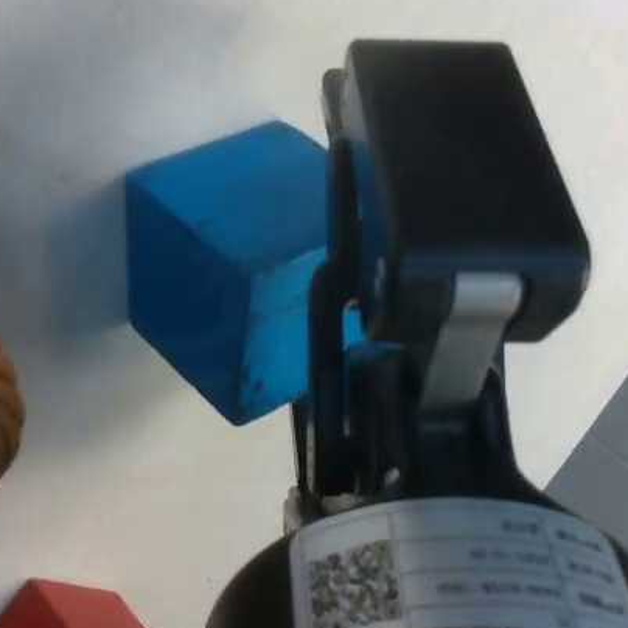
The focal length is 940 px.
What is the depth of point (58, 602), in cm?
30.7
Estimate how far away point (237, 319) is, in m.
0.215
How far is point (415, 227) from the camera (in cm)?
13.7
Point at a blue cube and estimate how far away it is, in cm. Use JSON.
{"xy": [227, 213], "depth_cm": 21.9}
